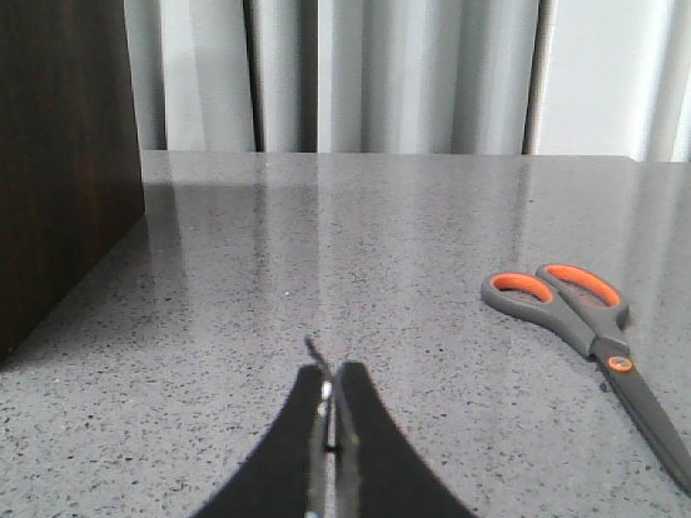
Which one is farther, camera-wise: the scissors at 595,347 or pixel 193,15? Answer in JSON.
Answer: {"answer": "pixel 193,15"}
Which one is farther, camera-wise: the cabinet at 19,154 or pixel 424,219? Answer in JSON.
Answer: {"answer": "pixel 424,219"}
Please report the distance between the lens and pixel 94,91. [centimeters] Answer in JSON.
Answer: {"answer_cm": 40.3}
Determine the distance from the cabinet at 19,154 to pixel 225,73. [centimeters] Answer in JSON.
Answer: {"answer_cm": 42.7}
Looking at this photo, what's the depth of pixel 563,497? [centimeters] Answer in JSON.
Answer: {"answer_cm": 23.4}
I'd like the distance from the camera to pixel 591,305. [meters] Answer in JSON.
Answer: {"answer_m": 0.354}
